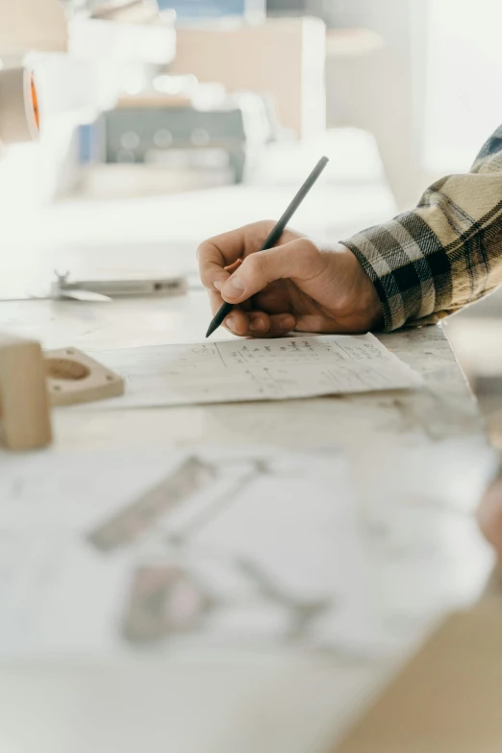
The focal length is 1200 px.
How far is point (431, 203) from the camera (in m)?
1.012
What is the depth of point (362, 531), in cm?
63.8
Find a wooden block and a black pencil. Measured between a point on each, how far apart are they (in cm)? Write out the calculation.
Wooden block: at (79, 378), depth ≈ 81.6 cm
Black pencil: at (273, 236), depth ≈ 100.8 cm
Gap in the image plane ≈ 18.1 cm
Depth gap = 100.8 − 81.6 = 19.2 cm
Total distance = √(gap in the image plane² + depth gap²) = √(18.1² + 19.2²) = 26.4 cm
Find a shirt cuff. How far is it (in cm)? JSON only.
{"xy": [401, 266], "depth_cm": 97.7}
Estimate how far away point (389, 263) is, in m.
0.973
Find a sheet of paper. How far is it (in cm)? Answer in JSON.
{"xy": [255, 371], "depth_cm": 84.5}
